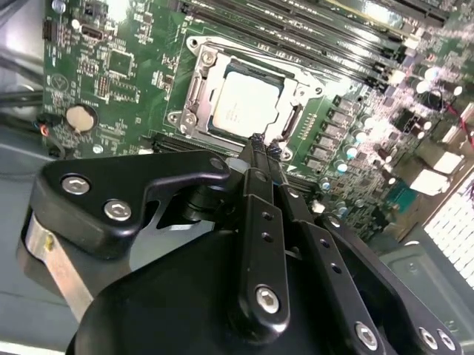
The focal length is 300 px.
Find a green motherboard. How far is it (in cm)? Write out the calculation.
Pixel: (358, 75)
Edge pixels: (61, 119), (456, 119)
Size in the image = 456 - 61 = 395 px
True size ≈ 29.5 cm
Depth = focal length · true size / size in the image = 300 · 29.5 / 395 = 22.4 cm
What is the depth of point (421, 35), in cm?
19.3
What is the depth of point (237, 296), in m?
0.062
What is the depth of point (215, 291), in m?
0.067
